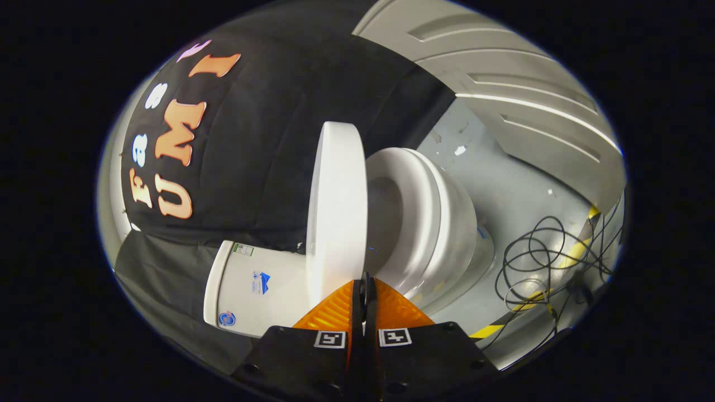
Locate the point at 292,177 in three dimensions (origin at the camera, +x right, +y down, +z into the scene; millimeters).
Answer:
(-458, -203, 1101)

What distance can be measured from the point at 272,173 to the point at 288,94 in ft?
1.878

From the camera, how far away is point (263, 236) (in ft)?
4.376

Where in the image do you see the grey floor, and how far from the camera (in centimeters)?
(503,190), 48.9 centimeters

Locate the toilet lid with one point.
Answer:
(335,212)

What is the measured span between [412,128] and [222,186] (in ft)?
4.645

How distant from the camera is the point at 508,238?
410 millimetres

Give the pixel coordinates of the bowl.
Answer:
(430, 218)

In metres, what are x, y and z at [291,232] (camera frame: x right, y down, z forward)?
(-0.597, 0.270, 1.409)

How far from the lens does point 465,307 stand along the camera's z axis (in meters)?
0.425

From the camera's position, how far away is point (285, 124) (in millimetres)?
862

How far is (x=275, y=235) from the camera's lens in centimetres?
137.3

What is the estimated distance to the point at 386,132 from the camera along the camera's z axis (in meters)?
1.131

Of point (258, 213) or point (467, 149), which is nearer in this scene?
point (467, 149)

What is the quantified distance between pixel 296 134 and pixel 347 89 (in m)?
0.435

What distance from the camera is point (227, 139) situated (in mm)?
763

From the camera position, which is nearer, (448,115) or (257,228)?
(448,115)

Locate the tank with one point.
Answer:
[251,290]

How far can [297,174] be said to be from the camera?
1.101m

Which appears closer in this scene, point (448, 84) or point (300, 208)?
point (448, 84)

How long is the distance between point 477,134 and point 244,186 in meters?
1.416
